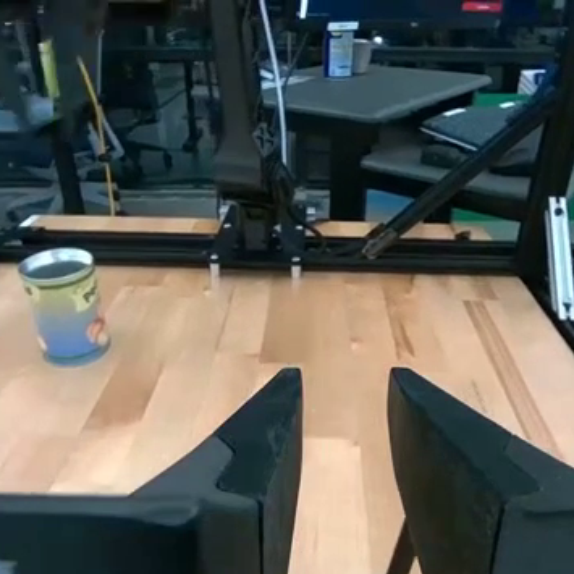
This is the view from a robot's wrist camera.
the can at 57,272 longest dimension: 11.6 cm.
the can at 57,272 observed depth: 49.4 cm.
